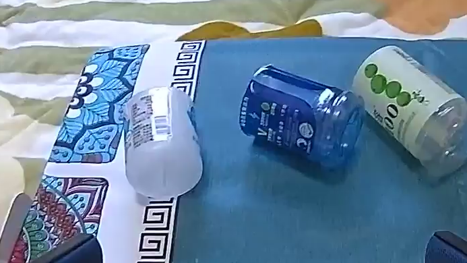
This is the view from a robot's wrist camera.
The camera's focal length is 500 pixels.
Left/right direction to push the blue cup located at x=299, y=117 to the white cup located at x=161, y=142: left.
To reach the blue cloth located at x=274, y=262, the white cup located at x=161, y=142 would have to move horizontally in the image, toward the right.
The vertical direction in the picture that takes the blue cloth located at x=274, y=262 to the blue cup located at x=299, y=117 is up.
